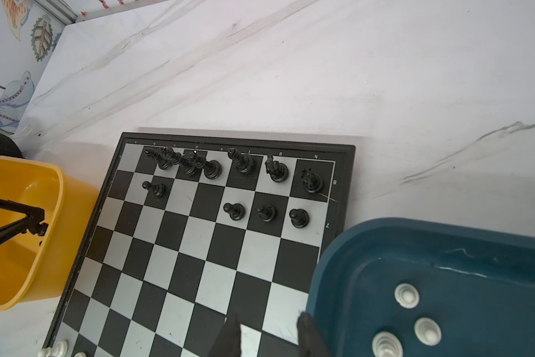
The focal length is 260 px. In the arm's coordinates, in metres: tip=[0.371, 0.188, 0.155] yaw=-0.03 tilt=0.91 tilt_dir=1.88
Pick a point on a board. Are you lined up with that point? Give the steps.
Board: at (173, 266)
Spot straight below the gripper: (317, 309)
Gap right in the image ≈ -0.153 m
Gap up in the image ≈ 0.032 m
Image right, in the arm's axes = (cos(yaw), sin(yaw)) = (cos(-0.03), sin(-0.03)) = (1.000, -0.030)
Image up, in the arm's axes = (-sin(yaw), cos(yaw)) = (0.030, 1.000)
Move = gap right × image right + gap up × image up = -0.153 × (1.000, -0.030) + 0.032 × (0.030, 1.000) = (-0.152, 0.037) m
Target = tip + move = (0.371, 0.188) + (-0.152, 0.037) = (0.219, 0.225) m
Distance to move = √((-0.152)² + 0.037²) = 0.156 m
Lined up (within 0.02 m)? 0.156 ≥ 0.02, so no
